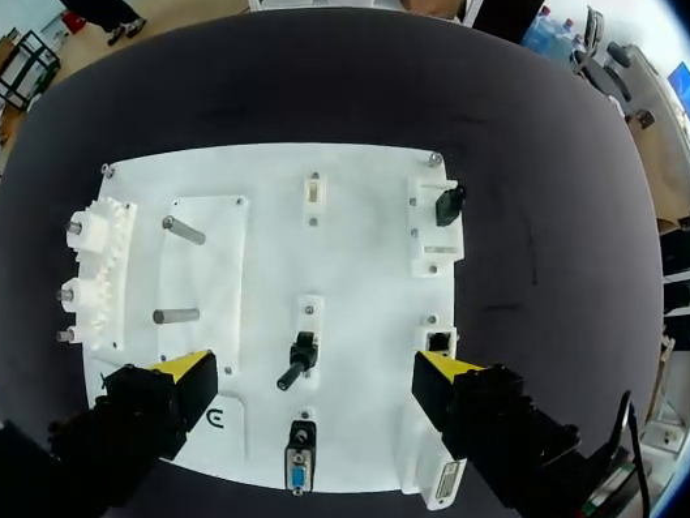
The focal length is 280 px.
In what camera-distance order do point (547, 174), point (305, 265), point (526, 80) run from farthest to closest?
point (526, 80)
point (547, 174)
point (305, 265)

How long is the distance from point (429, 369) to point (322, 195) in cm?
11.9

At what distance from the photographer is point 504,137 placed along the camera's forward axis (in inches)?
8.06

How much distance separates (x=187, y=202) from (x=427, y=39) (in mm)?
292

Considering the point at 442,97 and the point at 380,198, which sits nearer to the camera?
the point at 380,198

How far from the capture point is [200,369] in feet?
0.288

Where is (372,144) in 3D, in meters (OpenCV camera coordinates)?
(0.021, -0.086, 0.195)

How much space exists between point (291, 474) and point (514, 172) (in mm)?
270

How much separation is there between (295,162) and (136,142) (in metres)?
0.167

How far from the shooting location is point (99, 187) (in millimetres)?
180

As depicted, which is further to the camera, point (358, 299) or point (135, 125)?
point (135, 125)

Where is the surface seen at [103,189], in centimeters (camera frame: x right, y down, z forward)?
(-21.9, -6.4, 17.5)

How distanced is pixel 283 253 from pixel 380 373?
98mm

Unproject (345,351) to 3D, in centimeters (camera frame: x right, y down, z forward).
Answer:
(0.0, 5.8, 16.5)

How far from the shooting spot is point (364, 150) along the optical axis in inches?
7.34

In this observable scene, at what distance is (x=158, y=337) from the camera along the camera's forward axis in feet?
0.508

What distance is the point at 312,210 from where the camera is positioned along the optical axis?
0.169 m

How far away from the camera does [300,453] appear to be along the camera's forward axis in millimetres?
116

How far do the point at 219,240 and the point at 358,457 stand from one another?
17.5 centimetres

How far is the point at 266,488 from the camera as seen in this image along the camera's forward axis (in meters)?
0.149

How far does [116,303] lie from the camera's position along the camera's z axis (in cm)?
15.5

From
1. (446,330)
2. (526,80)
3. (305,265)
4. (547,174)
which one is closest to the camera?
(446,330)
